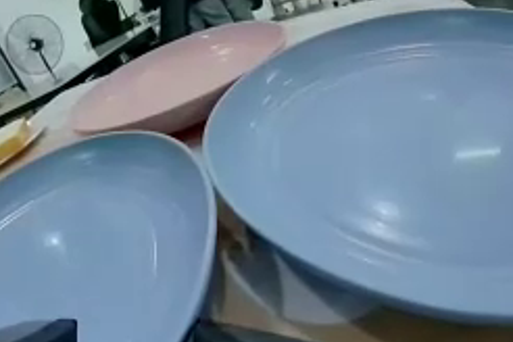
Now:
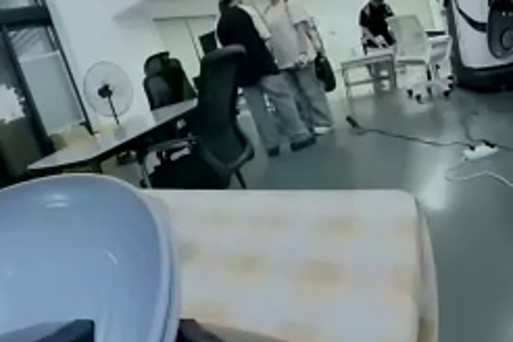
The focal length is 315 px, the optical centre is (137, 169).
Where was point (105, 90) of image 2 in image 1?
[34, 43]
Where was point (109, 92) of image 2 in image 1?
[39, 45]
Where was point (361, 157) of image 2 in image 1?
hidden
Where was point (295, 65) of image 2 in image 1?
out of view
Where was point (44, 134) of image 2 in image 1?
out of view
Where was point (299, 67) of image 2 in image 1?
out of view
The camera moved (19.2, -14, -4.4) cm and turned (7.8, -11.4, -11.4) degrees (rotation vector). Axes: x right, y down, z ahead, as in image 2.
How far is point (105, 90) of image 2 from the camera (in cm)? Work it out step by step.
In image 1: (34, 43)
Lens distortion: too large to triangulate
Estimated depth ≈ 415.3 cm
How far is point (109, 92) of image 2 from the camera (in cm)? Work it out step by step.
In image 1: (39, 45)
Lens distortion: too large to triangulate
Estimated depth ≈ 415.9 cm
